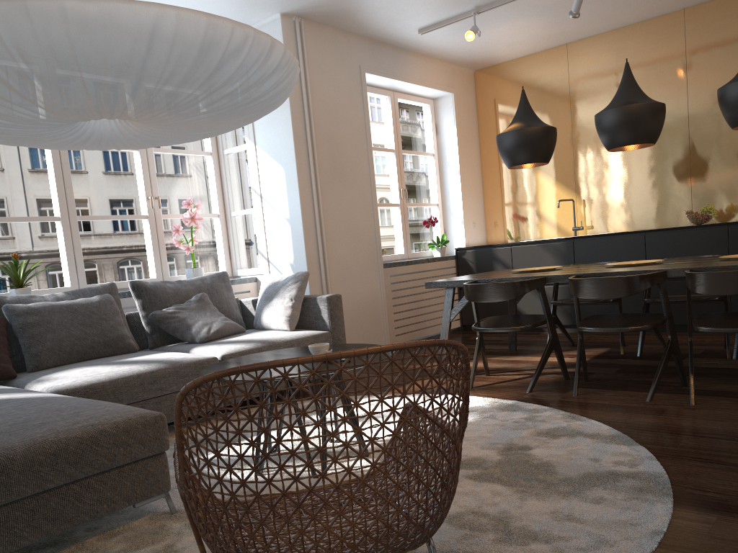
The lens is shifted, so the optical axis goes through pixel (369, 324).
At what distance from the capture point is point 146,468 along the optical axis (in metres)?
2.30

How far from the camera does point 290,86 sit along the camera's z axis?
2408mm

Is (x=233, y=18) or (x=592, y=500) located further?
(x=233, y=18)

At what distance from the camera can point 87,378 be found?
3.22 m

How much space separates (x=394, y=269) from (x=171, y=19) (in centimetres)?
422

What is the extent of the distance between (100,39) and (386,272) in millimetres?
4188

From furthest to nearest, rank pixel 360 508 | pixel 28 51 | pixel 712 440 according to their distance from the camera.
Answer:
pixel 712 440
pixel 28 51
pixel 360 508

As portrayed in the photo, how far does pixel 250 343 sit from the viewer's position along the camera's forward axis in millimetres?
4003

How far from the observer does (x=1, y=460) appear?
1938mm

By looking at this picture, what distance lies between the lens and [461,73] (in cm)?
680

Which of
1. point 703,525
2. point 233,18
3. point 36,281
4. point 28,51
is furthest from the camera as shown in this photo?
point 36,281

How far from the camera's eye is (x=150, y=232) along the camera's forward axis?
506cm

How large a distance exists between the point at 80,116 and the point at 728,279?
2.82 m

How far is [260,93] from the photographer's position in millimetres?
2255

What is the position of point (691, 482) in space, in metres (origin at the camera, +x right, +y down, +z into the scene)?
(1.14, 0.56, 2.25)

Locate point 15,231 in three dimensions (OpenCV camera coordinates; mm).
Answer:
(-26598, -6996, 47954)

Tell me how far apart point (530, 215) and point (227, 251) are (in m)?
3.24

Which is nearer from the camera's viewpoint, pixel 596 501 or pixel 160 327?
pixel 596 501

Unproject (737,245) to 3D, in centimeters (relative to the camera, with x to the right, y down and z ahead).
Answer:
(289, -62, 499)

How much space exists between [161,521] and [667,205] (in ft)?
17.6

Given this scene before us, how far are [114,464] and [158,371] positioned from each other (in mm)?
1282

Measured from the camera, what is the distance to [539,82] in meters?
6.54

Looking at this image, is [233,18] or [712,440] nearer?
[712,440]
